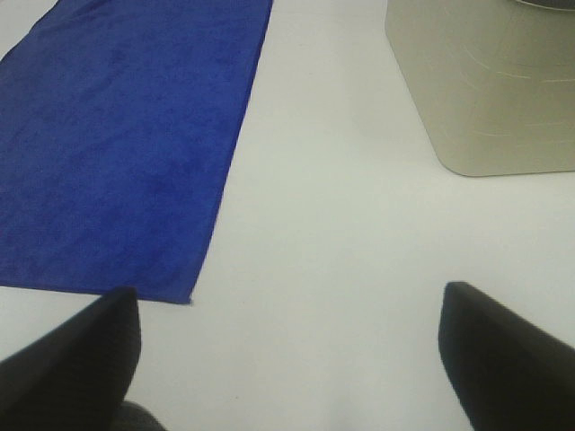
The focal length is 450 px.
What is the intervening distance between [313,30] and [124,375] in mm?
634

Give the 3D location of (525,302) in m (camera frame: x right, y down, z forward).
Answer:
(0.206, 0.089, 0.394)

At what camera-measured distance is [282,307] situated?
391 mm

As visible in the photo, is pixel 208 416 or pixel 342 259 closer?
pixel 208 416

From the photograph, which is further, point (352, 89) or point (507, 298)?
point (352, 89)

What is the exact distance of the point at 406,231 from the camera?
0.442 metres

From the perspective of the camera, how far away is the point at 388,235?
43.8cm

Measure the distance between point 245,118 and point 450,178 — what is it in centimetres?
24.6

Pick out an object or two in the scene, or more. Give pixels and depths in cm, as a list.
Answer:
- beige bin (485, 91): 37.7 cm

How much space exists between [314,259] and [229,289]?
0.274ft

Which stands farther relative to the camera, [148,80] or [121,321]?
[148,80]

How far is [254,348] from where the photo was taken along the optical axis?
0.368 metres

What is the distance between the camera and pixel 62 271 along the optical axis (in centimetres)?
41.0

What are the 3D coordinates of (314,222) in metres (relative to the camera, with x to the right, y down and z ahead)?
(0.027, 0.022, 0.448)

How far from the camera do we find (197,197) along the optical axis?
462 mm

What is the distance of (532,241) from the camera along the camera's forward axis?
43.4 centimetres

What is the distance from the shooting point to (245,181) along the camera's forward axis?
482 millimetres

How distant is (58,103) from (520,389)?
0.587m
